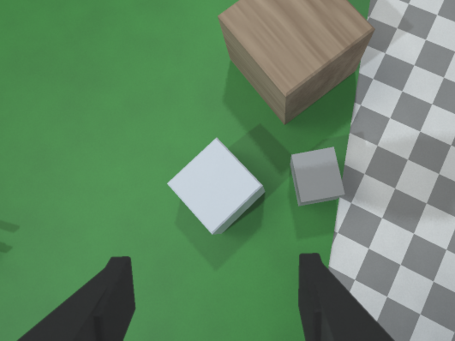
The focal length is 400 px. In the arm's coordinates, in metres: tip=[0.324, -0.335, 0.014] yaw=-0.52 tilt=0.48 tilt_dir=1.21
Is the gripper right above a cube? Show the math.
Cube: pixel (216, 187)
Where the gripper would land: (245, 258)
Gap right in the image ≈ -0.012 m
Gap up in the image ≈ 0.038 m
Image right, in the arm's axes = (cos(yaw), sin(yaw)) = (cos(-0.52), sin(-0.52)) = (0.868, -0.497)
Image up, in the arm's axes = (-sin(yaw), cos(yaw)) = (0.497, 0.868)
Move = gap right × image right + gap up × image up = -0.012 × (0.868, -0.497) + 0.038 × (0.497, 0.868) = (0.008, 0.039) m
Target = tip + move = (0.324, -0.335) + (0.008, 0.039) = (0.332, -0.296) m
Length of the move = √(0.008² + 0.039²) = 0.040 m
Lined up (within 0.02 m)? 0.040 ≥ 0.02, so no
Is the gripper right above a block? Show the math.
Block: pixel (316, 176)
Where the gripper would land: (245, 258)
Gap right in the image ≈ 0.042 m
Gap up in the image ≈ 0.042 m
Image right, in the arm's axes = (cos(yaw), sin(yaw)) = (cos(-0.52), sin(-0.52)) = (0.868, -0.497)
Image up, in the arm's axes = (-sin(yaw), cos(yaw)) = (0.497, 0.868)
Move = gap right × image right + gap up × image up = 0.042 × (0.868, -0.497) + 0.042 × (0.497, 0.868) = (0.057, 0.016) m
Target = tip + move = (0.324, -0.335) + (0.057, 0.016) = (0.381, -0.319) m
Length of the move = √(0.057² + 0.016²) = 0.059 m
Lined up (within 0.02 m)? 0.059 ≥ 0.02, so no
